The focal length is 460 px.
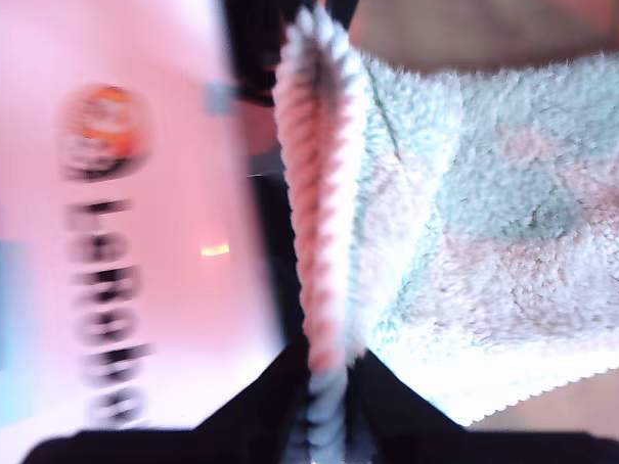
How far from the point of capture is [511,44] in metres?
0.23

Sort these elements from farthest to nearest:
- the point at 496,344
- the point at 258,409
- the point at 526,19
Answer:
the point at 526,19
the point at 496,344
the point at 258,409

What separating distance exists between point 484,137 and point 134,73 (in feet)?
0.55

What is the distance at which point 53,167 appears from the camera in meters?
0.22

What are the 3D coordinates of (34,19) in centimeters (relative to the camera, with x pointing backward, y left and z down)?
(-23.6, 13.8, -10.6)

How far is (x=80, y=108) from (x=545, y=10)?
9.13 inches

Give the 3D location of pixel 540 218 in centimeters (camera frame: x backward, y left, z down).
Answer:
(-20.4, -10.2, -0.6)

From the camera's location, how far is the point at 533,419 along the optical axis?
0.624 ft

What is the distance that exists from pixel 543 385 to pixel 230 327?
13.5cm

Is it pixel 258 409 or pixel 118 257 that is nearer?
pixel 258 409

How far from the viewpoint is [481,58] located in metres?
0.22

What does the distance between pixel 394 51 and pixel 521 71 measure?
0.199 feet

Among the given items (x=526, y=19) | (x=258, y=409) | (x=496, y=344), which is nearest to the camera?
(x=258, y=409)

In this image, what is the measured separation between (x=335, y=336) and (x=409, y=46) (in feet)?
0.57

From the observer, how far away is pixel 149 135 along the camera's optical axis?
0.731 ft

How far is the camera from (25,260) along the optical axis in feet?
0.70

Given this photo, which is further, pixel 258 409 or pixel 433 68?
pixel 433 68

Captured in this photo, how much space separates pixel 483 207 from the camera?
0.20 metres

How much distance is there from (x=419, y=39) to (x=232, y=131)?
0.336ft

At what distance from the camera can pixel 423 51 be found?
8.94 inches

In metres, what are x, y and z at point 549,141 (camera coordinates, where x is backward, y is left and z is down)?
(-0.211, -0.110, -0.041)

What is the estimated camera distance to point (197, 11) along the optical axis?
0.23m

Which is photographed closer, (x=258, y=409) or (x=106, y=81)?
(x=258, y=409)
